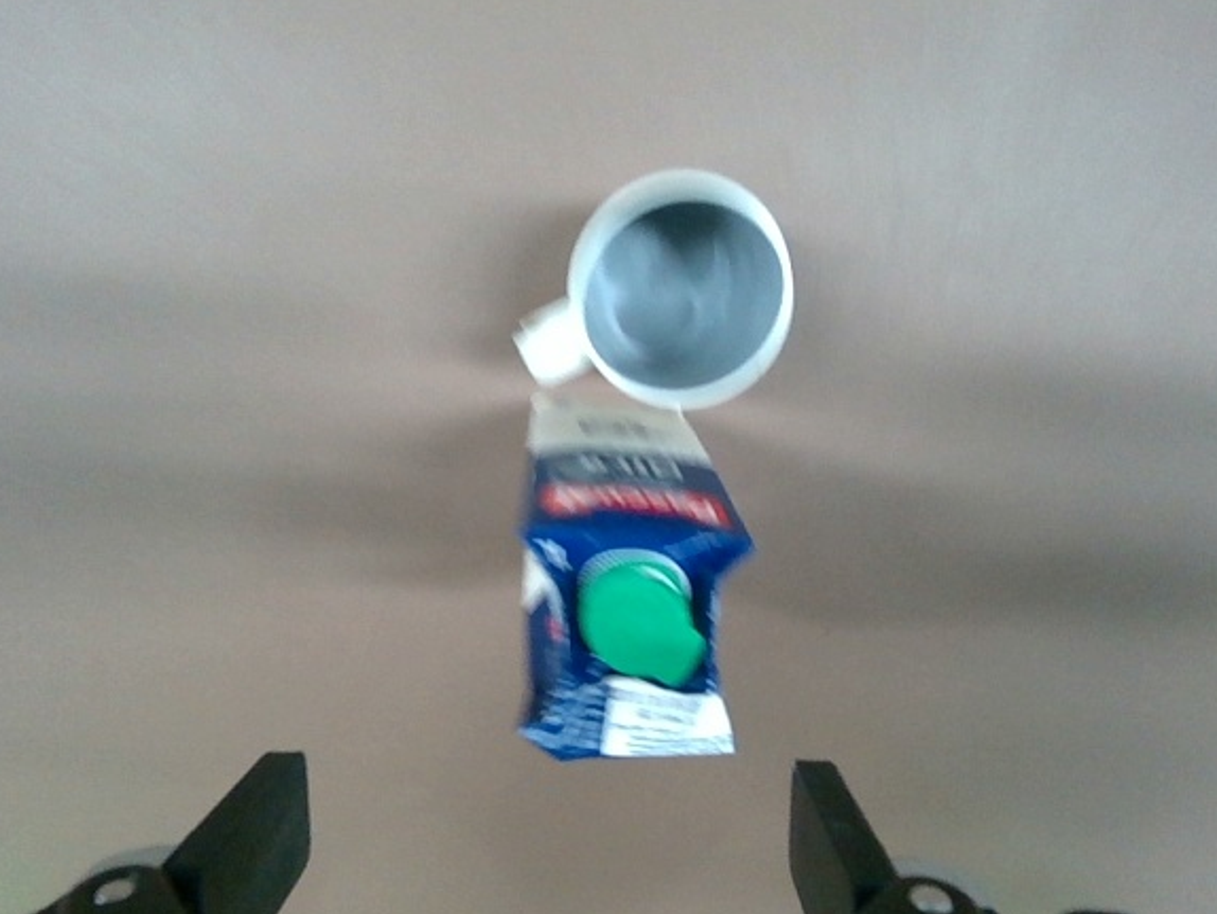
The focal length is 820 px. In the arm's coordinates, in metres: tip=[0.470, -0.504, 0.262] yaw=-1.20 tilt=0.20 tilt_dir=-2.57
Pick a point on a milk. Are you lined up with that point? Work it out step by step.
Milk: pixel (628, 620)
Going straight down, the gripper lands at: (554, 642)
Offset right in the image ≈ 0.020 m
Offset up in the image ≈ 0.008 m
Image right, in the arm's axes = (cos(yaw), sin(yaw)) = (cos(-1.20), sin(-1.20)) = (0.362, -0.932)
Image up, in the arm's axes = (-sin(yaw), cos(yaw)) = (0.932, 0.362)
Move = offset right × image right + offset up × image up = 0.020 × (0.362, -0.932) + 0.008 × (0.932, 0.362) = (0.015, -0.016) m
New position = tip + move = (0.470, -0.504) + (0.015, -0.016) = (0.485, -0.520) m
Length of the move = √(0.015² + (-0.016)²) = 0.022 m
Lined up (within 0.02 m)? 0.022 ≥ 0.02, so no
